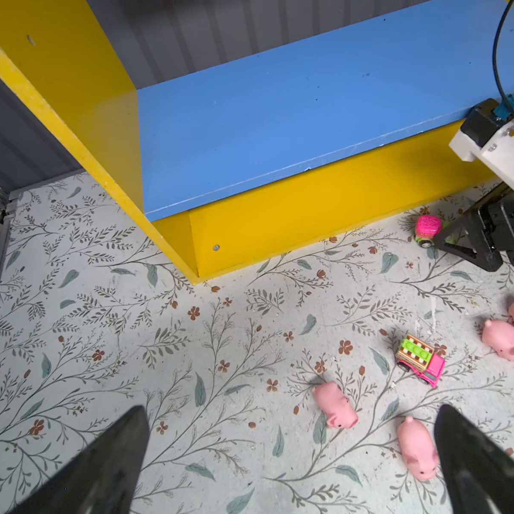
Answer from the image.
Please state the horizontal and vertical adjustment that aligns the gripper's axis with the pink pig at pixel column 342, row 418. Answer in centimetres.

right by 5.3 and down by 16.9

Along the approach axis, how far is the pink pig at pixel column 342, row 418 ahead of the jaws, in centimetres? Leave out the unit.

12.3

